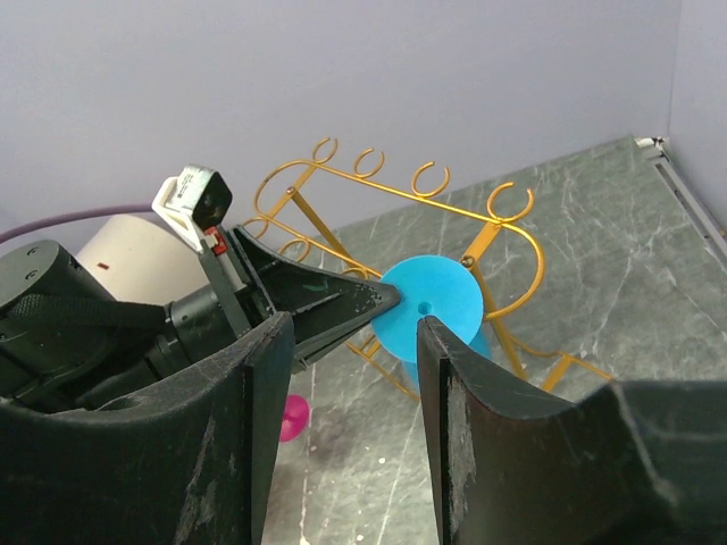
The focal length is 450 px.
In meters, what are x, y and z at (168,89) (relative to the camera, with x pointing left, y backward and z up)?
(0.321, -0.698, 0.284)

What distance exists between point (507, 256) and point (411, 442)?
1.068ft

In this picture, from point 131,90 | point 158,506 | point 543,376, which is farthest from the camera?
point 131,90

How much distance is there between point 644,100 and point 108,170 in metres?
0.94

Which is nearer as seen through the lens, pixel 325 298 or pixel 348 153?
pixel 325 298

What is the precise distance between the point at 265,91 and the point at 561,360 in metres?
0.58

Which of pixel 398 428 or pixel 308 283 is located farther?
pixel 398 428

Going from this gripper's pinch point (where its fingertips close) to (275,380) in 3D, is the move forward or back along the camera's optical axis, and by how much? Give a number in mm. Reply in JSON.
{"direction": "back", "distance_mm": 27}

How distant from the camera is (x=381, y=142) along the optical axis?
0.78 meters

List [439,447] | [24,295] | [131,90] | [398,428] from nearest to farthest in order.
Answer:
[439,447] → [24,295] → [398,428] → [131,90]

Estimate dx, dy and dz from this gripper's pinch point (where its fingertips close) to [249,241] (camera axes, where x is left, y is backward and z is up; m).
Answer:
(0.078, -0.146, 0.035)

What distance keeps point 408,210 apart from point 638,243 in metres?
0.40

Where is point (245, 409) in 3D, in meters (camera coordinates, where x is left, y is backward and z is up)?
(0.027, -0.095, -0.030)

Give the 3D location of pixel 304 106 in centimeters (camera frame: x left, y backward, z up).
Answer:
(10.9, -72.4, 26.5)

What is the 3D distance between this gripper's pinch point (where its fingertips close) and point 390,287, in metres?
0.15

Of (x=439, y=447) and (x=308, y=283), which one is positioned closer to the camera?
(x=439, y=447)

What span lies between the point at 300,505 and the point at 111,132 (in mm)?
672

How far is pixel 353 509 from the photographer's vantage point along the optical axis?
0.57 m

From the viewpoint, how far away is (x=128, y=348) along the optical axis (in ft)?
0.88

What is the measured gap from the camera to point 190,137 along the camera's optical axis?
0.77 meters

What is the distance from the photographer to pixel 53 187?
841mm

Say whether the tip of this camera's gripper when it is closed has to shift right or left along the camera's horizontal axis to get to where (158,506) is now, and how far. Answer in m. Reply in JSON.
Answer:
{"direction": "left", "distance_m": 0.027}

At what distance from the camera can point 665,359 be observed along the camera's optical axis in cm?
53.4

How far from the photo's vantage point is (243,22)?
62.3 cm

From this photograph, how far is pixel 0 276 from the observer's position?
0.23 m

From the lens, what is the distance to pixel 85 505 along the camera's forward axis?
0.05 metres

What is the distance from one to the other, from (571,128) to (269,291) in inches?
26.46
